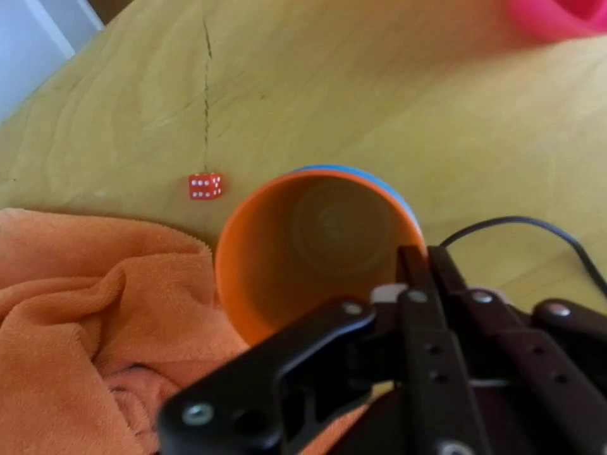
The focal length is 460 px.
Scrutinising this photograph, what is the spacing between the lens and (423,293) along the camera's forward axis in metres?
0.127

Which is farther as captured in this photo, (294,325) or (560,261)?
(560,261)

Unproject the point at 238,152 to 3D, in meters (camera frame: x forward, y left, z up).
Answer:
(0.293, 0.040, 0.047)

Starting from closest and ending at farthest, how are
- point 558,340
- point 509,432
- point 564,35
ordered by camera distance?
1. point 509,432
2. point 558,340
3. point 564,35

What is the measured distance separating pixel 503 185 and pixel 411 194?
5.4 centimetres

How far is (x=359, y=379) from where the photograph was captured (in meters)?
0.122

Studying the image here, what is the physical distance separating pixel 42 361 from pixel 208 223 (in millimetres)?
118

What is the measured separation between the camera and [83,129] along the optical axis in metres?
0.310

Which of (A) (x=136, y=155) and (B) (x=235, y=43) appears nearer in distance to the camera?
(B) (x=235, y=43)

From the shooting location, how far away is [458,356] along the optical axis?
92 millimetres

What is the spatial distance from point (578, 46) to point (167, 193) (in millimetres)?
256

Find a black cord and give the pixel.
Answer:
(518, 220)

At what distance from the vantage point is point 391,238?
24.3 centimetres

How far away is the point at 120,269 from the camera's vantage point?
298 mm

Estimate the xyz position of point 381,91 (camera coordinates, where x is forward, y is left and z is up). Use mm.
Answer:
(267, -45, 79)

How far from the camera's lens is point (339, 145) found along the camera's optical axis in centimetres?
27.8

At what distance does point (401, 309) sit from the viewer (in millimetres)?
119

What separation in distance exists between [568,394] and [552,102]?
0.216 metres
